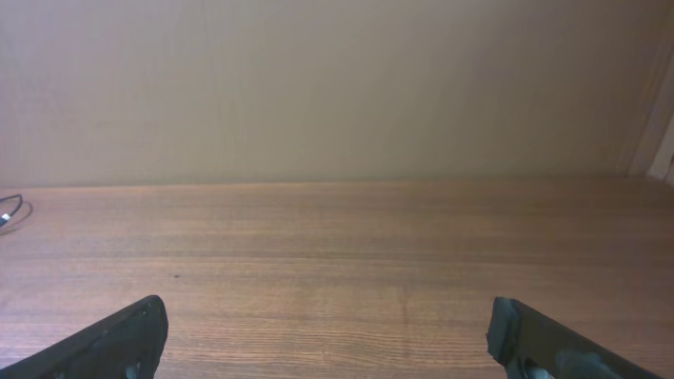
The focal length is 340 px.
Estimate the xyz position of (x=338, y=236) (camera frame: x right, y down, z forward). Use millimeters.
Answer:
(7, 65, 467)

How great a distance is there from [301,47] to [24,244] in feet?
1.651

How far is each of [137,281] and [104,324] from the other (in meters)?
0.387

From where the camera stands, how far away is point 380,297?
1.180 ft

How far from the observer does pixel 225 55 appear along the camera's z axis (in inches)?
21.96

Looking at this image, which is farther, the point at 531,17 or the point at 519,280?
the point at 531,17

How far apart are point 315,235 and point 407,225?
0.130m

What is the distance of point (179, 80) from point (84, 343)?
0.598 meters

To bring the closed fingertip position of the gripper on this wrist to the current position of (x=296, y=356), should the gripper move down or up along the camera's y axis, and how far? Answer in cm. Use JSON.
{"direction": "down", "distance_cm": 11.3}

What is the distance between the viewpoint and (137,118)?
2.014ft

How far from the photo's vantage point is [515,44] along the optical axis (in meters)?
0.528

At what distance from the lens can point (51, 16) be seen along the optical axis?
0.546 m

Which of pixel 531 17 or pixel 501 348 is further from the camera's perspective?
pixel 531 17

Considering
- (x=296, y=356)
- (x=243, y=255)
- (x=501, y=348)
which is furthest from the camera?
(x=243, y=255)

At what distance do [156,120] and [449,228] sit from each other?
531 mm

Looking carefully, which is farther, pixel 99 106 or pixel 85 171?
pixel 85 171

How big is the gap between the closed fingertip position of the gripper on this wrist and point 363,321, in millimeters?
256

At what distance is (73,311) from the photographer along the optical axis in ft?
1.189

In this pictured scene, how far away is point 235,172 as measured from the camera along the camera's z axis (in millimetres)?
650

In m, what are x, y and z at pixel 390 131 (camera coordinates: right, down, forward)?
(0.099, -0.101, 0.598)

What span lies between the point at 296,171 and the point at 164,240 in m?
0.257

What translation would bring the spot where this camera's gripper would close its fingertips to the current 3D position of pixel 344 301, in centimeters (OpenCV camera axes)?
(1.2, 8.4, 26.3)

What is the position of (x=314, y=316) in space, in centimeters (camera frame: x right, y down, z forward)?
(-1.9, 12.8, 34.1)

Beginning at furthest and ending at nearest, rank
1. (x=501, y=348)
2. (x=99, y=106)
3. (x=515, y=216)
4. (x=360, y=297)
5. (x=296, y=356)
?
(x=99, y=106) → (x=515, y=216) → (x=360, y=297) → (x=296, y=356) → (x=501, y=348)

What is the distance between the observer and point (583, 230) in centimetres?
45.2

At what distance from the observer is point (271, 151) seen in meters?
0.628

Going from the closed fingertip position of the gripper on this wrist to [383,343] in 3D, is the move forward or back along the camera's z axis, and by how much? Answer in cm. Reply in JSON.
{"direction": "forward", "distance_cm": 21.3}
